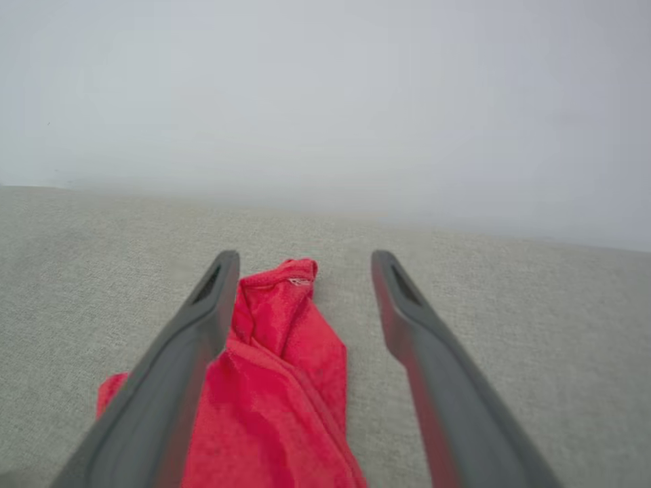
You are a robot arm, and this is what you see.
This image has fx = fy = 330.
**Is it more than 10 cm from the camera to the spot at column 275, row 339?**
yes

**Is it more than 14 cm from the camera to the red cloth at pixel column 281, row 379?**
yes

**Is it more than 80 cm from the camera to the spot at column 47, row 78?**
no

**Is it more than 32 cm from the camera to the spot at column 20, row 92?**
yes

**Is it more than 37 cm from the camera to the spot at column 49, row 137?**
yes

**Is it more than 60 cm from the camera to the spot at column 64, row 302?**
no

